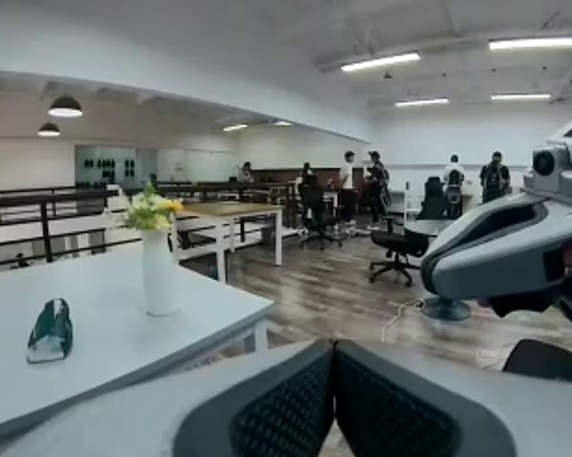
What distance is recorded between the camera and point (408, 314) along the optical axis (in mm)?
2096

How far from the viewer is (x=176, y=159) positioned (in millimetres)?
5115

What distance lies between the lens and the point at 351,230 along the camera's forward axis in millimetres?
4992

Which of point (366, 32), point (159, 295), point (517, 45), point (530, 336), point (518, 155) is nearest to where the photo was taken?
point (159, 295)

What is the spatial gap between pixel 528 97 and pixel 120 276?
690.4 centimetres

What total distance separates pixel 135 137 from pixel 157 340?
16.667 feet

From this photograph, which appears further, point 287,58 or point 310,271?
point 287,58

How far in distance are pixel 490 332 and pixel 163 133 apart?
5.603m

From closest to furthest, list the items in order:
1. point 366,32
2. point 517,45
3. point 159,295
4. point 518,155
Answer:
point 159,295
point 517,45
point 366,32
point 518,155

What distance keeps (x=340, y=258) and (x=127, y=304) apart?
3.151m

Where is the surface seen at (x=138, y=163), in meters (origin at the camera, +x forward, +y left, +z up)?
(4.722, 2.632, 1.109)

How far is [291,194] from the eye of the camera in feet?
16.587

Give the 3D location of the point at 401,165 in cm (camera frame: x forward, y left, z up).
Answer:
(590.9, -261.7, 144.3)

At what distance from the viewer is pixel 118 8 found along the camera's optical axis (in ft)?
8.068

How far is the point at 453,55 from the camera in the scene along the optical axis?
3.733m

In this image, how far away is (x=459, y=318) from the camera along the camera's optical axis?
6.103 feet

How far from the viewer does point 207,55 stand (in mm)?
3382

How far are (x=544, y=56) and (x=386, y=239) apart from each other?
14.383 ft

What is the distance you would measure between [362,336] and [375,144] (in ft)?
17.756

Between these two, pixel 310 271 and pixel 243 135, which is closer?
pixel 310 271

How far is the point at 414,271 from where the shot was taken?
294.6cm

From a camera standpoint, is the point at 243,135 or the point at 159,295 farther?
the point at 243,135

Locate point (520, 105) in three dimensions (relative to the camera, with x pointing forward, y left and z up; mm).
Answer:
(4214, -4783, 2513)
